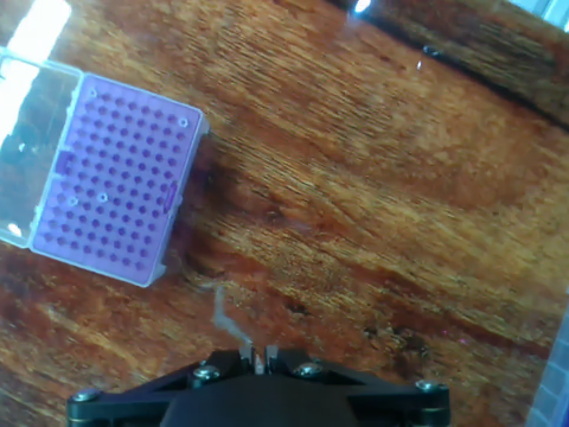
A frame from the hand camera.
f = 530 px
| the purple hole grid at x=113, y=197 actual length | 12.2 cm |
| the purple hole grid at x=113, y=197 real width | 8.5 cm |
